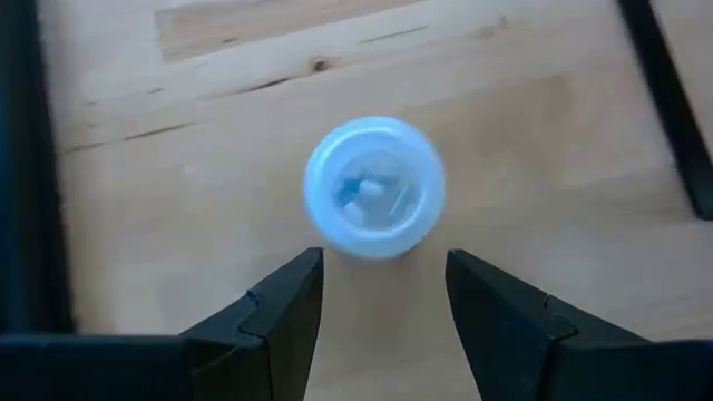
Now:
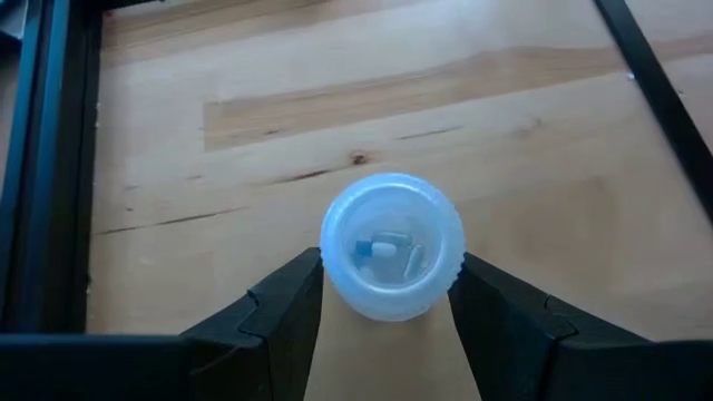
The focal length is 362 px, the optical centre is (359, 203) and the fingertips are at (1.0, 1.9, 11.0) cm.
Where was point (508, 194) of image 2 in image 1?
[471, 96]
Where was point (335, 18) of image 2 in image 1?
out of view
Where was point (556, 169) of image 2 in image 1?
[519, 70]
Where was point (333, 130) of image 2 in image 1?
[292, 36]
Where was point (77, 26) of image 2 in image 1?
out of view
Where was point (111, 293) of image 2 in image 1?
[85, 211]
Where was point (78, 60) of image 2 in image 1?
out of view
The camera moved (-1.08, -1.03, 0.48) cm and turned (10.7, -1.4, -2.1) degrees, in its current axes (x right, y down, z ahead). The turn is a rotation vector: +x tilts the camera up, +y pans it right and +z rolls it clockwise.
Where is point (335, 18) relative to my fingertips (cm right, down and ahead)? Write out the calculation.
Same point in image 1: out of view, so can't triangulate
Depth: about 18.0 cm
Right of the camera = (x - centre x) * depth / focal length = (335 - 359) * 18.0 / 362 = -1.2 cm
Down from the camera = (y - centre y) * depth / focal length = (18 - 203) * 18.0 / 362 = -9.2 cm
From the fingertips = (right, down, depth) - fingertips = (-1.2, -9.2, 18.0) - (1.0, 1.9, 11.0) = (-2.2, -11.1, 7.0) cm
Between the fingers? no
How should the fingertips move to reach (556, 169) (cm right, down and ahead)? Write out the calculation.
Same point in image 1: (519, 70)
Lens distortion: small
With the camera's turn undone = (519, 70) rotated by (-10.7, 1.4, 2.1) degrees = (525, 147)
Shift in x = 525 - 556 = -31 px
Pixels from centre = 525 - 359 = 166 px
Depth = (focal length * move right - pixels from centre * move ahead) / shift = (362 * (-1.08) - 166 * 0.48) / (-31) = (-390.96 - 79.68) / (-31) = -470.64 / (-31) = 15.2 cm
Right of the camera = (x - centre x) * depth / focal length = (556 - 359) * 15.2 / 362 = 8.3 cm
Down from the camera = (y - centre y) * depth / focal length = (169 - 203) * 15.2 / 362 = -1.4 cm
From the fingertips = (right, down, depth) - fingertips = (8.3, -1.4, 15.2) - (1.0, 1.9, 11.0) = (7.3, -3.3, 4.2) cm
Between the fingers? no
